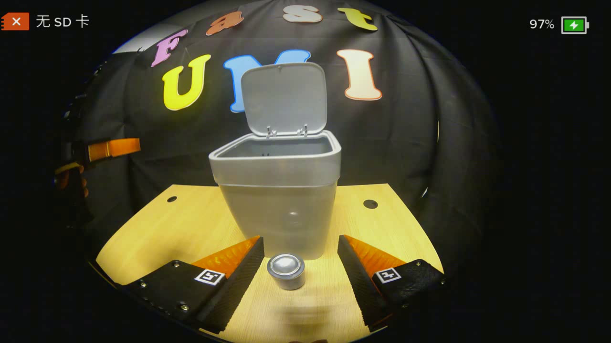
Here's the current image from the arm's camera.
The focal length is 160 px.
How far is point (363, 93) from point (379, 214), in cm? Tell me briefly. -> Measured in 3D, the distance from point (363, 93) to point (379, 214) is 54.1 cm.
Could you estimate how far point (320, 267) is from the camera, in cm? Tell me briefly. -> The distance from the camera to point (320, 267) is 30.2 cm.
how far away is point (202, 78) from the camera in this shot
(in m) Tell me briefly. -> Seen from the camera, point (202, 78) lies at a depth of 0.403 m.
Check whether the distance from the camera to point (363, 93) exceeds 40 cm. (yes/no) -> Yes.
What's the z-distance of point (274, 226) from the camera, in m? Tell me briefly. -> Along the camera's viewing axis, point (274, 226) is 0.255 m out.
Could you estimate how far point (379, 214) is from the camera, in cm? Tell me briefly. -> The distance between the lens and point (379, 214) is 47.3 cm.
